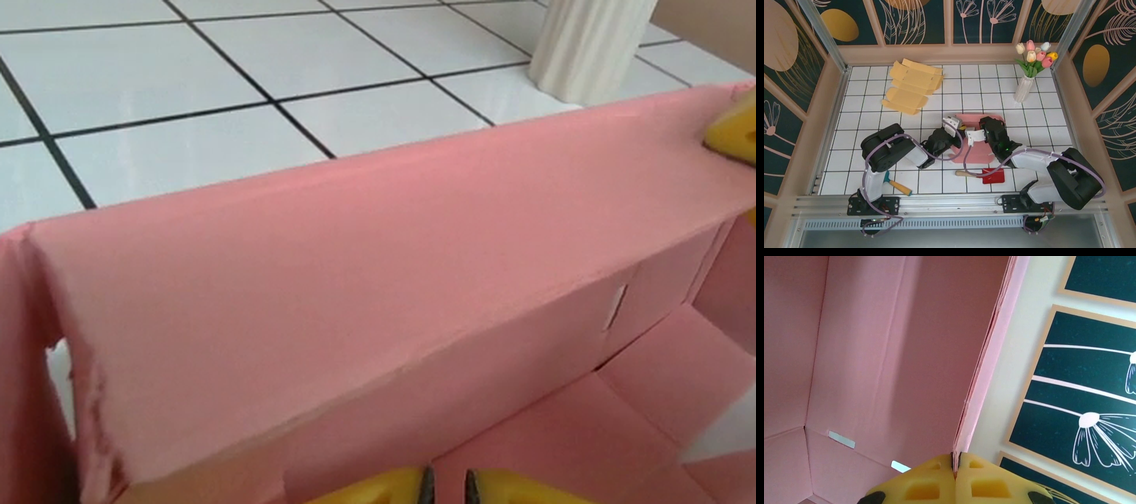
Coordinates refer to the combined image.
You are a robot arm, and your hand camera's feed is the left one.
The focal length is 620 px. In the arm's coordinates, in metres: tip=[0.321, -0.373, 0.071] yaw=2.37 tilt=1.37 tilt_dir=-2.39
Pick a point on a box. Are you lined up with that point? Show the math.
Box: at (381, 284)
Going straight down, the gripper lands at: (450, 496)
Gap right in the image ≈ -0.016 m
Gap up in the image ≈ 0.005 m
Image right, in the arm's axes = (cos(yaw), sin(yaw)) = (cos(2.37), sin(2.37)) = (-0.717, 0.697)
Image up, in the arm's axes = (-sin(yaw), cos(yaw)) = (-0.697, -0.717)
Move = gap right × image right + gap up × image up = -0.016 × (-0.717, 0.697) + 0.005 × (-0.697, -0.717) = (0.008, -0.015) m
Goal = tip + move = (0.321, -0.373) + (0.008, -0.015) = (0.329, -0.388) m
Distance to move = √(0.008² + (-0.015)²) = 0.017 m
Lined up (within 0.02 m)? 0.017 < 0.02, so yes
